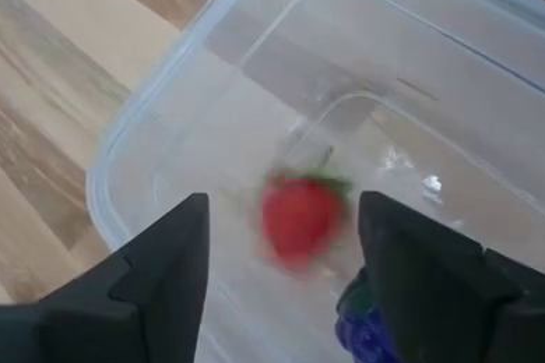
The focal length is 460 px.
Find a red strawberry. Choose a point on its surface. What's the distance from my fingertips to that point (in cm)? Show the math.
Where the fingertips would meet: pixel (285, 208), depth ≈ 10.9 cm
Red strawberry: pixel (298, 232), depth ≈ 19.5 cm
Ahead = object depth - fingertip depth = 19.5 - 10.9 = 8.6 cm
Right of the fingertips ≈ 1.4 cm
Down from the fingertips ≈ 2.5 cm
Straight-line distance = sqrt(ahead^2 + right^2 + down^2) = sqrt(8.6^2 + 1.4^2 + 2.5^2) = 9.1 cm
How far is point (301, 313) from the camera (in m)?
0.19
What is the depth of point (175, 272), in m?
0.07
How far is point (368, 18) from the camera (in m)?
0.21
